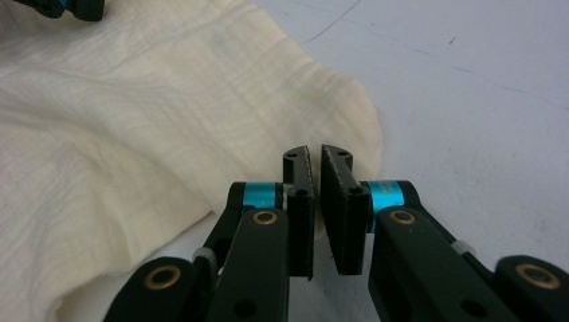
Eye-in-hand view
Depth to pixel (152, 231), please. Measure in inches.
4.0 in

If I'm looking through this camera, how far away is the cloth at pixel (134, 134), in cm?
13.6 cm

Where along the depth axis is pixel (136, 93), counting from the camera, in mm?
159 mm

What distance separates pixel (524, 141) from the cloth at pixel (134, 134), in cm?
16.0 cm

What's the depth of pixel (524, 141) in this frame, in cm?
10.5 cm

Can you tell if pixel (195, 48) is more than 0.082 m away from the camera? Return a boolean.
true

